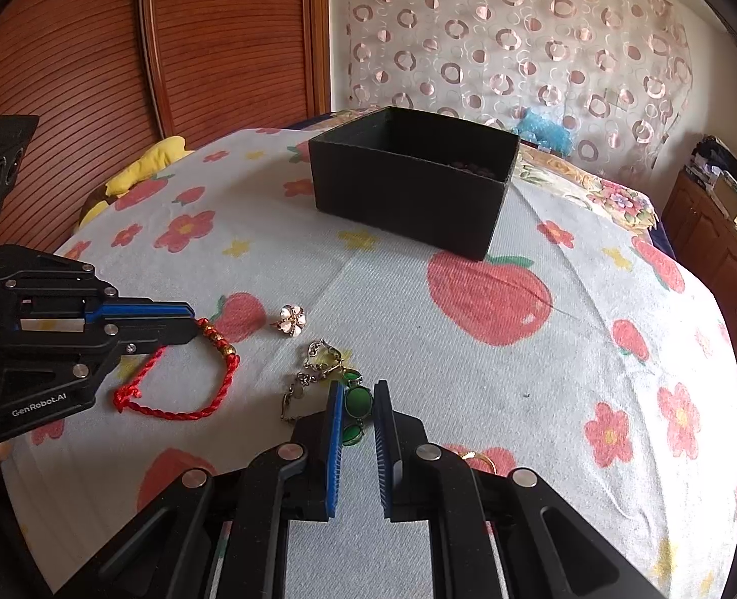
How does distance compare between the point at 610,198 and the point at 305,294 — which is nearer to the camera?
the point at 305,294

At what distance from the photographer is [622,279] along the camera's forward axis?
18.6 centimetres

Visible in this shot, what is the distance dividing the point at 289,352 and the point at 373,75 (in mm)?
2282

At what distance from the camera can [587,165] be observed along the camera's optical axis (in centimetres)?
146.2

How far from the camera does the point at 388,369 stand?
0.138 meters

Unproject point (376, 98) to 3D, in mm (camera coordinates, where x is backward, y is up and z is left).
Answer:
(-1892, 1436, -65)

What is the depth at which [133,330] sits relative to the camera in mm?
113

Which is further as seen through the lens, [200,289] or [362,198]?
[362,198]

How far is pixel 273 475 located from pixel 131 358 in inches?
5.14

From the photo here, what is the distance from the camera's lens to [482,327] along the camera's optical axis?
155mm

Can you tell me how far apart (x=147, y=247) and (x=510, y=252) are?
0.276 m

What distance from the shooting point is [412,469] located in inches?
2.94

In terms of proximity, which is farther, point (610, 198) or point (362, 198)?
point (610, 198)

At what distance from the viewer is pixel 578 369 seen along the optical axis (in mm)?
136

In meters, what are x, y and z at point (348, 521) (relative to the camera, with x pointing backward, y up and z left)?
(-0.093, -0.081, 0.007)

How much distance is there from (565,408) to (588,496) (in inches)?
1.81

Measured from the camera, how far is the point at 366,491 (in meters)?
0.101

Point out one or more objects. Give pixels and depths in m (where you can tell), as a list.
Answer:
- red cord bracelet [219,379]
- black box [411,177]: 0.170 m
- green-stone bracelet [355,404]
- strawberry-print cloth [462,379]: 0.134 m
- flower ring [292,319]
